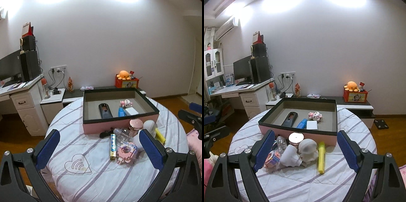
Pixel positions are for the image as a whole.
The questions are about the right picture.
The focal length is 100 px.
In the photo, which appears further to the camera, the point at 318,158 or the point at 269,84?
the point at 269,84

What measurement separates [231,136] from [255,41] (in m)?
1.563

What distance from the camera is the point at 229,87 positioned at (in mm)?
1513

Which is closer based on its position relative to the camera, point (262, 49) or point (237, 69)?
point (262, 49)

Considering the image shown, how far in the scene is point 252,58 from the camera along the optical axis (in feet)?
3.533

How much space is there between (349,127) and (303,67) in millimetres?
1187

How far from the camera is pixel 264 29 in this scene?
1.147 meters

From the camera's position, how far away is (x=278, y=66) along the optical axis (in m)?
1.402

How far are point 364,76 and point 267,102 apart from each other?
1.492 m

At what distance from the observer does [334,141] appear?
26.0 centimetres

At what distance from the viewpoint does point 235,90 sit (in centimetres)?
108.7

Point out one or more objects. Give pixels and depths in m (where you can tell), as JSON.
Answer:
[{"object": "round counter", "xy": [301, 185], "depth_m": 0.158}, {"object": "pink box", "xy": [307, 136], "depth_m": 0.277}, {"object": "yellow marker", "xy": [321, 157], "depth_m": 0.216}, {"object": "clear bottle", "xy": [281, 143]}]

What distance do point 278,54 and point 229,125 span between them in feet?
5.557

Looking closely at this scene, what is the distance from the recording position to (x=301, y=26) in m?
1.076

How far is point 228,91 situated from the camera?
1.112 m

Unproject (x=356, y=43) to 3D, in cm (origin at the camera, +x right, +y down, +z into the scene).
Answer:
(72.5, -83.2, 104.9)

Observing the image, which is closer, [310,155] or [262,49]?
[310,155]

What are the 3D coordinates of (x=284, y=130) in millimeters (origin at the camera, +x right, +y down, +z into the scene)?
(-66, 93, 292)
